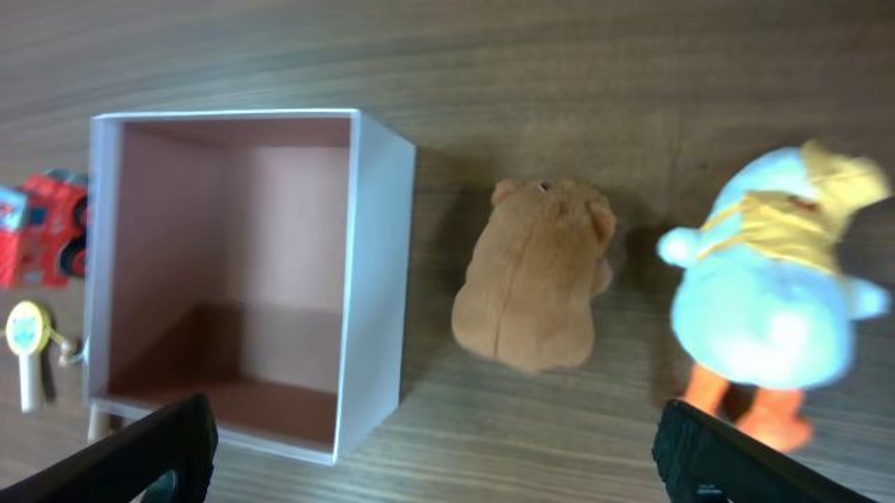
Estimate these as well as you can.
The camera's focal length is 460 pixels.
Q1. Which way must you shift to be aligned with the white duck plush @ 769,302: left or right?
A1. right

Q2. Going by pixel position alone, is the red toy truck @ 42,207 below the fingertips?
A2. no

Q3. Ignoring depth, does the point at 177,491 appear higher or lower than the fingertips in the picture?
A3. lower

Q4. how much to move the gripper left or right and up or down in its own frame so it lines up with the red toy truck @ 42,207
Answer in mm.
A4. left 322 mm, then down 47 mm

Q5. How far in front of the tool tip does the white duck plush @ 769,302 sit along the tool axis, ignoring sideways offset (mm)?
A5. about 100 mm

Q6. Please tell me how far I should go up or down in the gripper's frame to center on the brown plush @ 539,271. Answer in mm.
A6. down 28 mm

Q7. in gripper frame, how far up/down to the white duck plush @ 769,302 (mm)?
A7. down 32 mm

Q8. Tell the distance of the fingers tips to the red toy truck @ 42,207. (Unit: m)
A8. about 0.420 m

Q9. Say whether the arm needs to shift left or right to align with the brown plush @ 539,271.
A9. right

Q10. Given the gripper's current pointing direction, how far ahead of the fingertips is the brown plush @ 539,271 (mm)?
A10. about 121 mm

